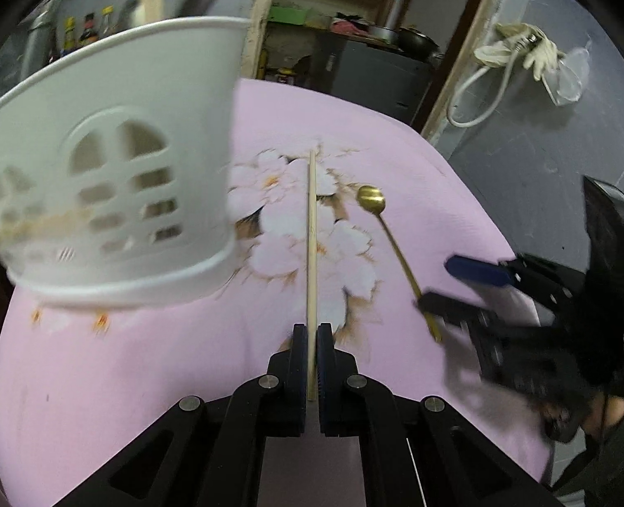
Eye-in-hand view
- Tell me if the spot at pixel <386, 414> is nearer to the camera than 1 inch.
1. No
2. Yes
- 1. No
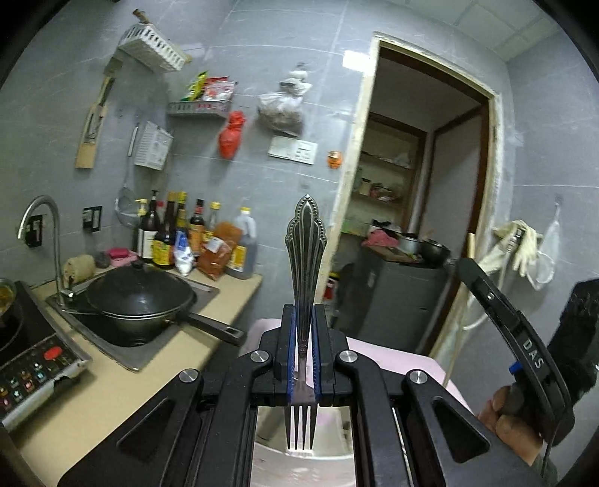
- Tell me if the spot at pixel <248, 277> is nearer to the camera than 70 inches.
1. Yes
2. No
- 1. Yes
